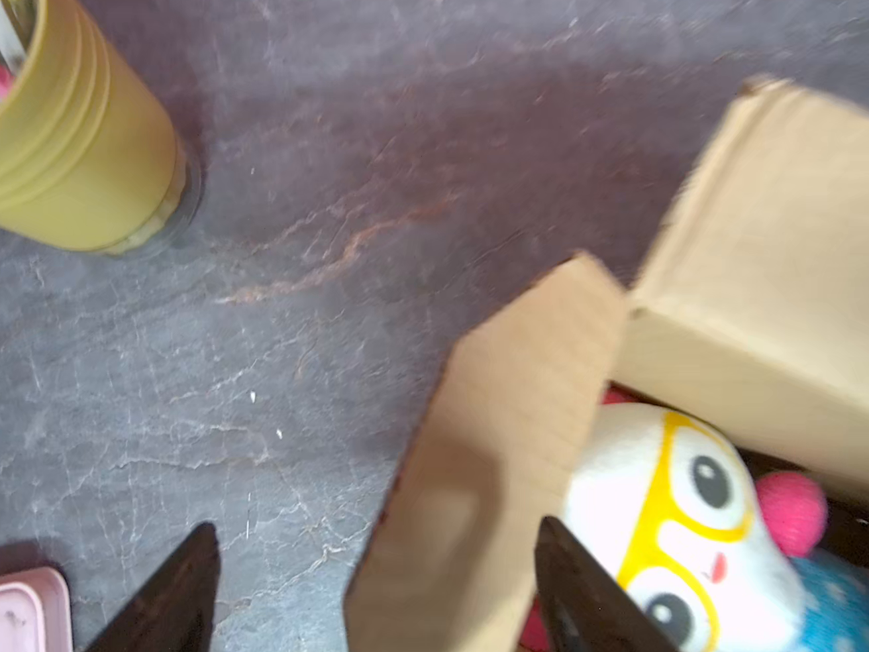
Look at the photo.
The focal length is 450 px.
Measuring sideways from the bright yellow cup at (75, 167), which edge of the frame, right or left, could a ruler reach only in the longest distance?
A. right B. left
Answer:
A. right
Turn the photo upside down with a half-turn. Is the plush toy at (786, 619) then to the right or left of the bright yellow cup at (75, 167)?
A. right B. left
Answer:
B. left
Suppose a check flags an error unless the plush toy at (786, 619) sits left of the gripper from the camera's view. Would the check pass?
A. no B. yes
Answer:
A. no
